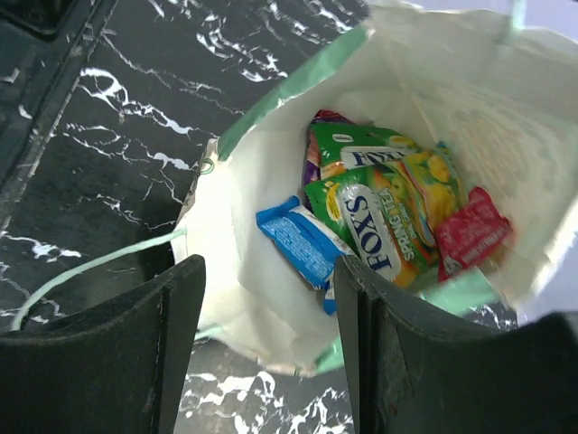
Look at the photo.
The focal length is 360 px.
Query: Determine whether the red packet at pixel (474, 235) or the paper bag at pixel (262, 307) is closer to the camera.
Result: The paper bag
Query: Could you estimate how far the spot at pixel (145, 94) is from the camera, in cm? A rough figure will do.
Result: 29 cm
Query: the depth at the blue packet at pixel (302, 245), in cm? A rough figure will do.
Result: 30 cm
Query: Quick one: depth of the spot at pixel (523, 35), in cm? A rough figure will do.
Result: 15 cm
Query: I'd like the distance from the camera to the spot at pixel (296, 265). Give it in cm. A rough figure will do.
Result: 30 cm
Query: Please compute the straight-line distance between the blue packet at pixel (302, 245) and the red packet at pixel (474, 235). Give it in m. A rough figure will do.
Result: 0.15 m
